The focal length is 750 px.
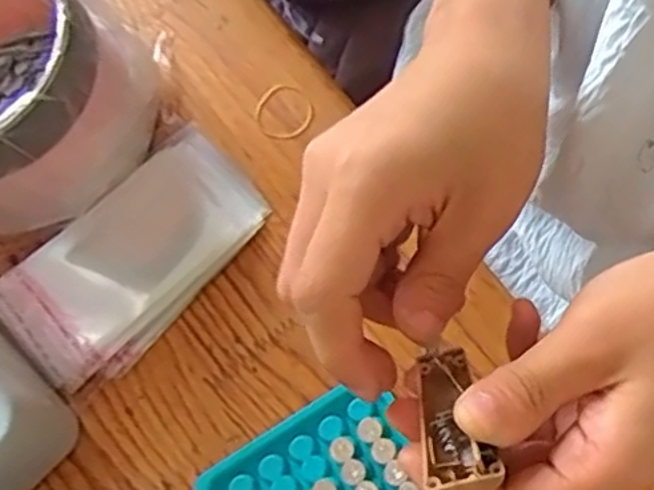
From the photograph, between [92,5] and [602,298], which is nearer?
[602,298]

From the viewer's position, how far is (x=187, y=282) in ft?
1.300

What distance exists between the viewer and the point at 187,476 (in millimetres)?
369

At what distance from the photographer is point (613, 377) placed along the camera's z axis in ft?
0.637

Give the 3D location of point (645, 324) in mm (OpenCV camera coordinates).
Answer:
(88, 22, 192)

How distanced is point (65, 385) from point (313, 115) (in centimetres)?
17.8

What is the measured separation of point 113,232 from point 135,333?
63 mm

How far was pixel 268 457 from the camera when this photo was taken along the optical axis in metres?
0.356

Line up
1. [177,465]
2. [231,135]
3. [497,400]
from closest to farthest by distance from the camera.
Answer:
1. [497,400]
2. [177,465]
3. [231,135]

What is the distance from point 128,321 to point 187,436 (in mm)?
62

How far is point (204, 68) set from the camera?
1.459 ft

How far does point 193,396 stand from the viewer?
0.383m

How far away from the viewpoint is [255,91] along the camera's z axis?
432mm

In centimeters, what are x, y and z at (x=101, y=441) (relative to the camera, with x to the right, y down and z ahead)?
(-9.9, 9.3, 38.6)

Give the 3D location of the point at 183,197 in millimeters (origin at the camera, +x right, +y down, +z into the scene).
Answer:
(-72, -24, 448)

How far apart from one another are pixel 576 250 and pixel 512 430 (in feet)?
0.456

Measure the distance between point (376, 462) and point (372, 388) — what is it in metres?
0.133

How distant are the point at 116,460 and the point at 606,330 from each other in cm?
26.3

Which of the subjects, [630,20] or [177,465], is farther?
[177,465]

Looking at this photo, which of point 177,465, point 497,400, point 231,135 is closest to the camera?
point 497,400

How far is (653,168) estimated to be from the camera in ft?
0.793

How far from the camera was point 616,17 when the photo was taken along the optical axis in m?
0.216
